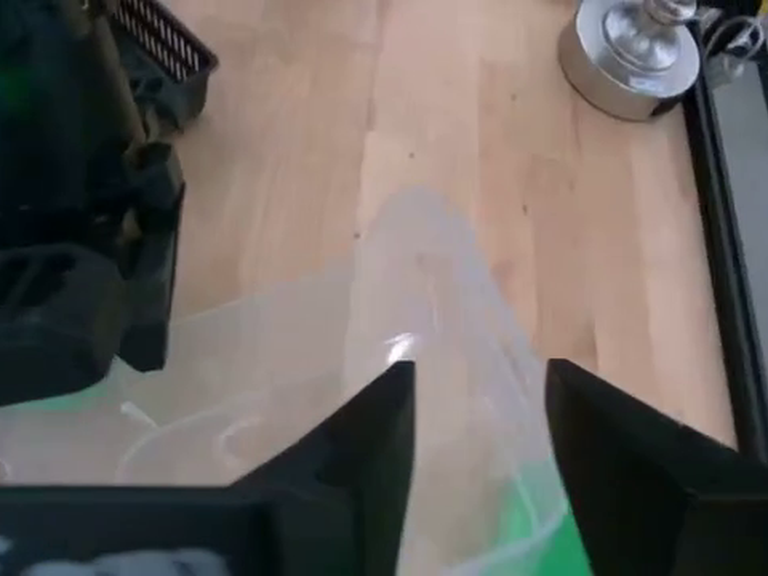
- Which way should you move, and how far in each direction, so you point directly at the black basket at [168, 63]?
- The alignment correction needed for the black basket in the gripper frame is 188 millimetres left and 78 millimetres up.
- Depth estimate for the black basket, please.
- Looking through the camera, the black basket is about 349 millimetres away.
